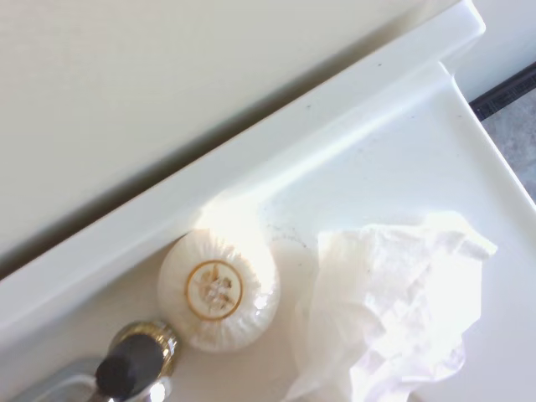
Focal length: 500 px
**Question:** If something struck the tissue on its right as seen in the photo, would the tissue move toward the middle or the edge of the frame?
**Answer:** The middle

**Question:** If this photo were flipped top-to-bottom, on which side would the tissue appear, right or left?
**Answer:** Right

